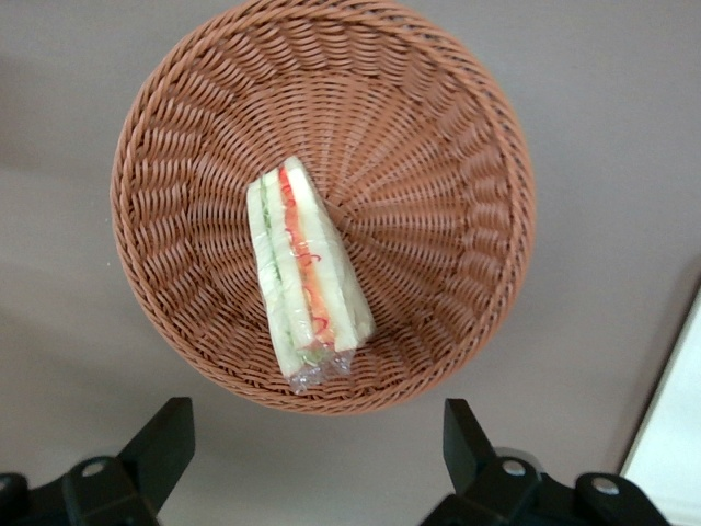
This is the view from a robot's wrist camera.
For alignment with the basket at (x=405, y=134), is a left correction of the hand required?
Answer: nope
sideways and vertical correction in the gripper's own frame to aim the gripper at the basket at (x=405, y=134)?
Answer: right by 5.1 cm and up by 12.4 cm
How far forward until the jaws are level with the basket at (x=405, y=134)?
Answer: 17.0 cm
